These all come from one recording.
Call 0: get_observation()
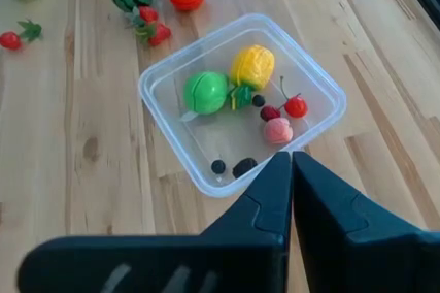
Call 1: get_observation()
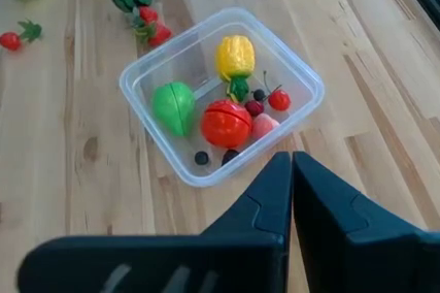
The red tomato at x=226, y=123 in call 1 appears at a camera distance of 350 millimetres.
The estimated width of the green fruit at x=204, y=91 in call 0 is 53 millimetres.
